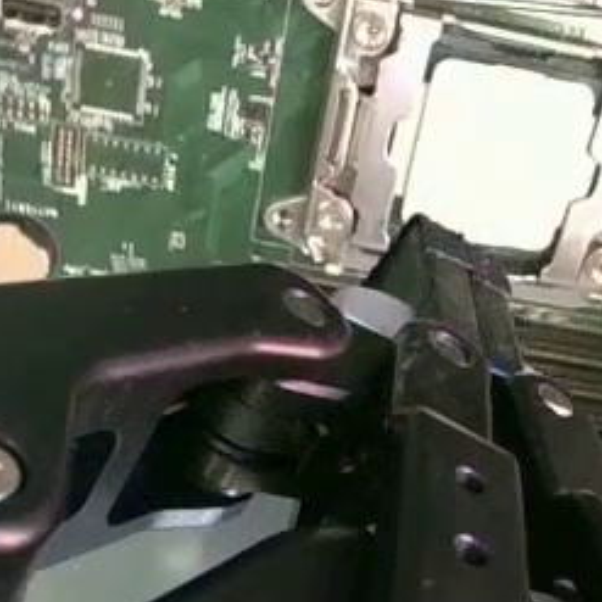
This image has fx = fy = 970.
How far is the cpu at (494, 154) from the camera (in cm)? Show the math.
Real span ≈ 4.3 cm
Endpoints: (419, 136), (590, 178)
Apparent span = √((590 − 419)² + (178 − 136)²) = 176 px
Depth = focal length × real span / apparent span = 970 × 4.3 / 176 = 23.7 cm
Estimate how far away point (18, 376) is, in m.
0.082
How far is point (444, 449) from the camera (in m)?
0.098
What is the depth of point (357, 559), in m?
0.087
